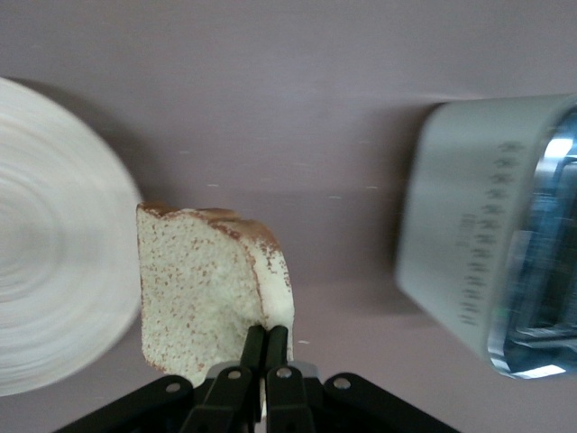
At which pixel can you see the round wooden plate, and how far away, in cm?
(54, 280), 34.5 cm

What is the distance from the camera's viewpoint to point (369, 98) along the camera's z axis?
38.5 centimetres

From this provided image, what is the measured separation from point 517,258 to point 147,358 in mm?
275

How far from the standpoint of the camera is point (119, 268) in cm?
34.5

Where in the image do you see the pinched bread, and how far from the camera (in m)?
(203,289), 0.177 m

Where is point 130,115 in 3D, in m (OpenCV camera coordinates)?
(-0.156, -0.100, 0.337)

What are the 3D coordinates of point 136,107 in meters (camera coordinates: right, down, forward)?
(-0.149, -0.107, 0.336)

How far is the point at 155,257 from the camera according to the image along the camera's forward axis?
197 millimetres

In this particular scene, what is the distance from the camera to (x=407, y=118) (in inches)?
15.84

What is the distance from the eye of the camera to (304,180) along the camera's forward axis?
15.51 inches

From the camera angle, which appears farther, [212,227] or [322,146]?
[322,146]

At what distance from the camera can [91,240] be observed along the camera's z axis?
1.103 ft

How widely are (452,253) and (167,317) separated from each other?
266 mm

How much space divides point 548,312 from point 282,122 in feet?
0.989

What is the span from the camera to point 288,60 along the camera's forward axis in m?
0.355

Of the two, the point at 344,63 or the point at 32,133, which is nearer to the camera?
the point at 32,133

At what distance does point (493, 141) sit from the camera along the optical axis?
29.3cm

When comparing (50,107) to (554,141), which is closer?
(554,141)

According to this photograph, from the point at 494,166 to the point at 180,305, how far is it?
0.877 ft

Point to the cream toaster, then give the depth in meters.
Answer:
(477, 244), 0.304 meters
